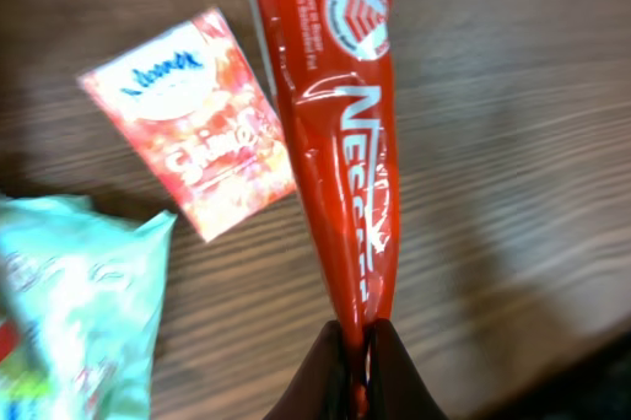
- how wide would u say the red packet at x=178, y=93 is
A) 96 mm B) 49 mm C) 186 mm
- B
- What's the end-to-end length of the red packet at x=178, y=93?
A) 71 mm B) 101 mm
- A
